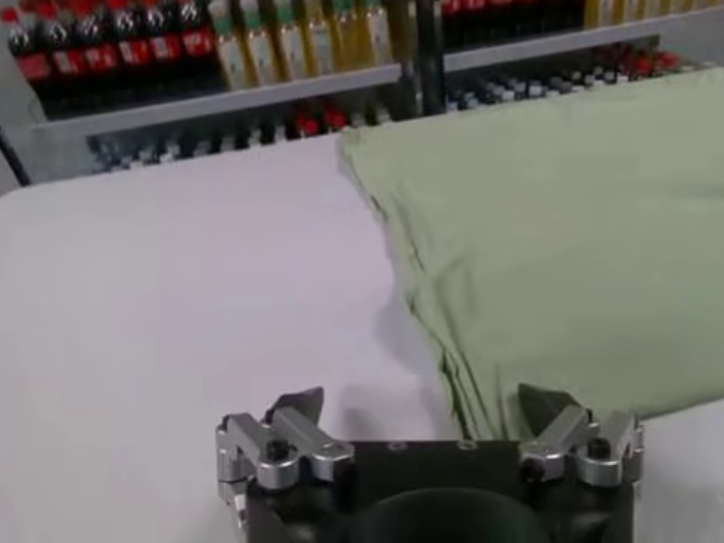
Input: Range to the shirt located at (628,207)? Reply in plain English.
Output: Approximately 365 millimeters.
Input: Point (275,484) is how far from the camera? Reply in plain English.
Output: Roughly 158 millimeters from the viewpoint.
Input: Estimate depth: point (6,478). Reply in plain English.
Output: About 242 millimeters from the camera.
Input: Between point (569,78) and point (179,343), which is nearer the lens? Reply in plain English.
Output: Looks like point (179,343).
Input: Point (516,219) and point (101,70): which one is nearer to the camera? Reply in plain English.
Output: Closer: point (516,219)
Input: distance from the shirt located at (628,207) to point (101,70)? Reply in plain English.
Output: They're about 1192 millimeters apart.
Input: I want to know how far point (447,301) is from the camera. Reply in plain English.
Output: It's roughly 300 millimeters from the lens.
